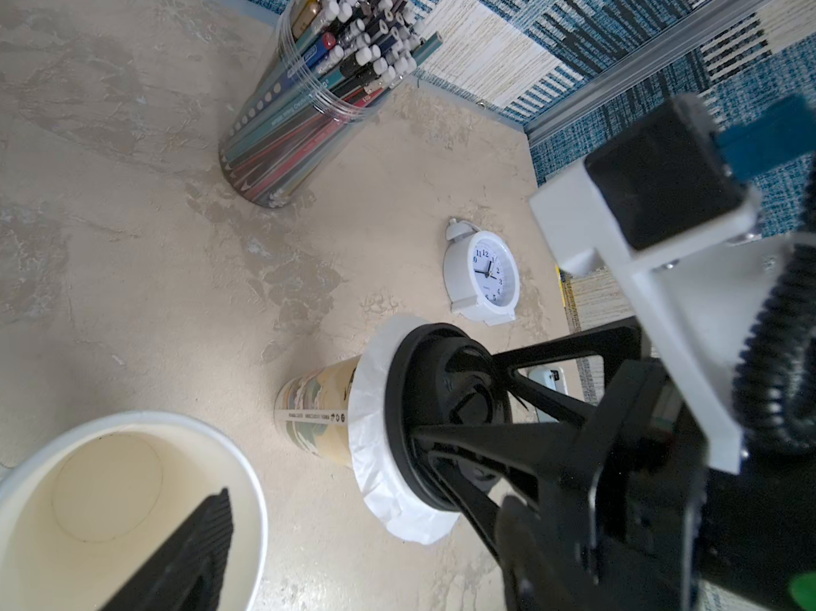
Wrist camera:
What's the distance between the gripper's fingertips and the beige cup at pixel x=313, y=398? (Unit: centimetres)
18.1
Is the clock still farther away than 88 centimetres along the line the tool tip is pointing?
no
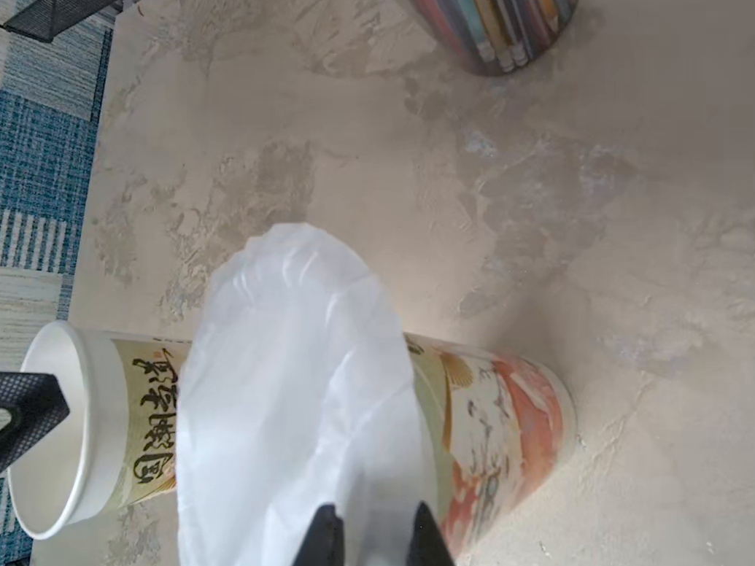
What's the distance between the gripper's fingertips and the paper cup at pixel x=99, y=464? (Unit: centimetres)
16.2
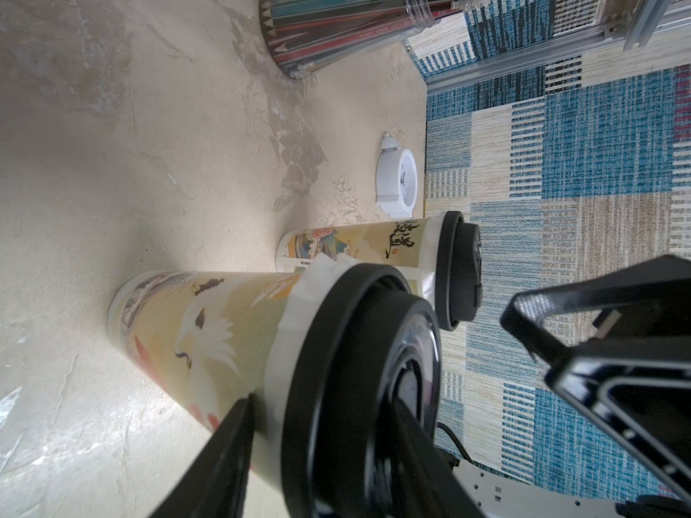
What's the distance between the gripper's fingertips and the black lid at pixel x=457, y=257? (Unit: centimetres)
16.7
